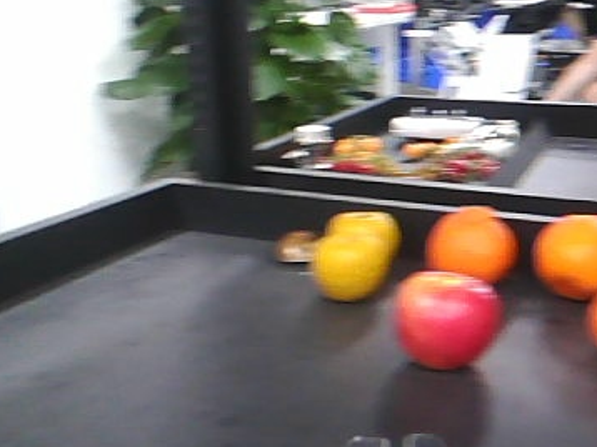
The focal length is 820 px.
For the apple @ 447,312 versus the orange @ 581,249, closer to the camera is the apple.
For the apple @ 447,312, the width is 0.096 m.
